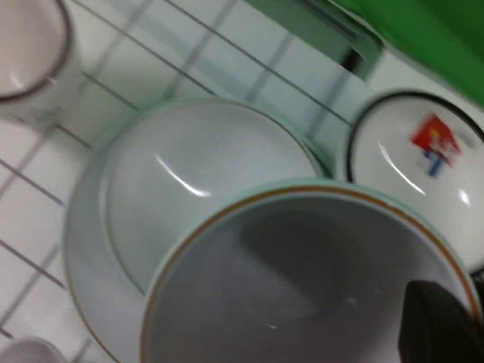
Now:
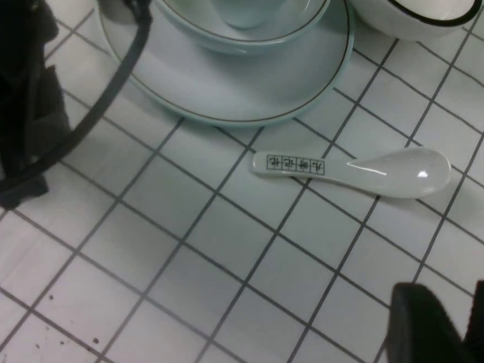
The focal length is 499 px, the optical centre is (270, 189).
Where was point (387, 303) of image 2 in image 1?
out of view
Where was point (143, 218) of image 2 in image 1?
out of view
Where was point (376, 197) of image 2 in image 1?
out of view
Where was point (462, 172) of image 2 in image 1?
out of view
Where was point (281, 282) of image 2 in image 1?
out of view
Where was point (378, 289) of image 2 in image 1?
out of view
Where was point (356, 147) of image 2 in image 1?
out of view
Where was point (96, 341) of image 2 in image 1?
out of view
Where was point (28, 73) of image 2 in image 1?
moved
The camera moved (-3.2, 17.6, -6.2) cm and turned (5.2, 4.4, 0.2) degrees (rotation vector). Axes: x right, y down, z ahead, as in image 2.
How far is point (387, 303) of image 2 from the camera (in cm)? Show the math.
Same point in image 1: out of view, so can't triangulate
Depth: about 32.1 cm
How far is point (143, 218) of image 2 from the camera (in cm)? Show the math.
Same point in image 1: out of view, so can't triangulate
Depth: about 30.5 cm
